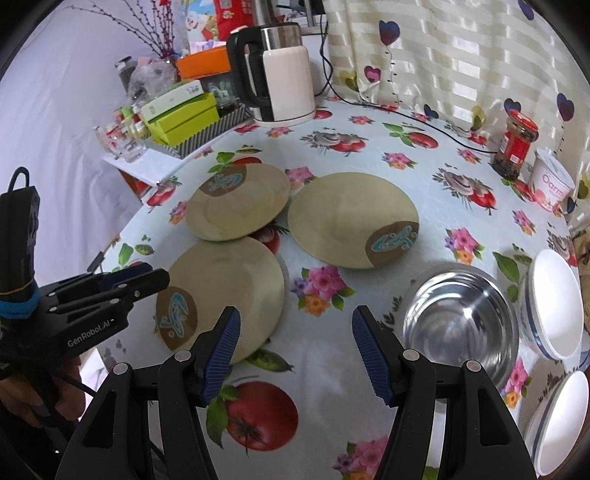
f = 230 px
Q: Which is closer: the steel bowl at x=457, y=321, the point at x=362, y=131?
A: The steel bowl at x=457, y=321 sits closer.
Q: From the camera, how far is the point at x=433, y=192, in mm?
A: It's 270 millimeters away.
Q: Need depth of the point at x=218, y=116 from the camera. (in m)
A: Looks like 0.469 meters.
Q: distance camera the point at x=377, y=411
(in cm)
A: It's roughly 14.4 centimeters from the lens.
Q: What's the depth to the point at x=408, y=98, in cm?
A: Maybe 40.3 centimeters.
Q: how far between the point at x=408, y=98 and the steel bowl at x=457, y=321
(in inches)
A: Around 20.0 inches, point to point.
